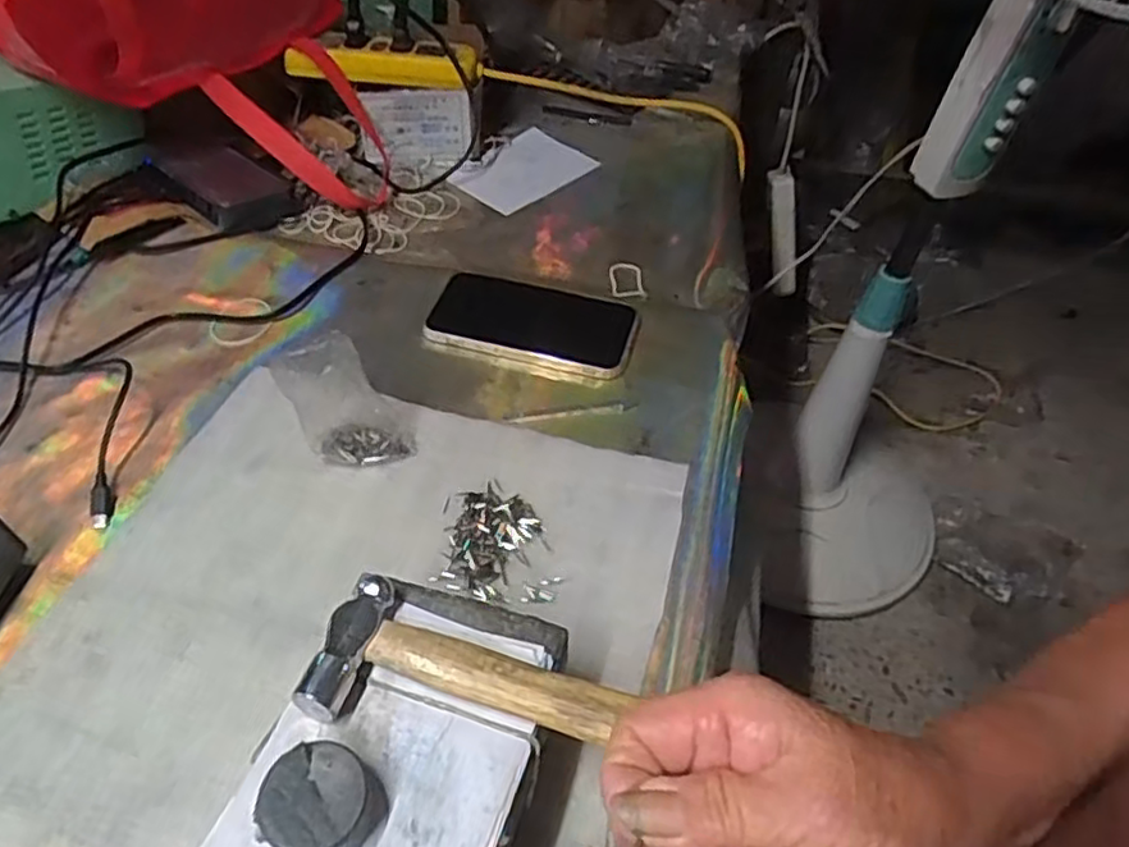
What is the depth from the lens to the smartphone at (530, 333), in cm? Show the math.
Edge pixels: (430, 309), (632, 350)
True size across the view ~ 15.2 cm
Size in pixels = sqrt((632 - 430)**2 + (350 - 309)**2) = 206 px
Focal length ~ 780 px
Distance from the camera = focal length * true size / size in pixels = 780 * 15.2 / 206 = 57.6 cm
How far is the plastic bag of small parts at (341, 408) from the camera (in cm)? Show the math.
Edge pixels: (314, 340), (384, 466)
True size across the view ~ 8.6 cm
Size in pixels = sqrt((384 - 314)**2 + (466 - 340)**2) = 144 px
Distance from the camera = focal length * true size / size in pixels = 780 * 8.6 / 144 = 46.6 cm
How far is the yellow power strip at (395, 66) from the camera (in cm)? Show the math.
Edge pixels: (285, 69), (482, 66)
True size across the view ~ 17.9 cm
Size in pixels = sqrt((482 - 285)**2 + (69 - 66)**2) = 197 px
Distance from the camera = focal length * true size / size in pixels = 780 * 17.9 / 197 = 70.9 cm
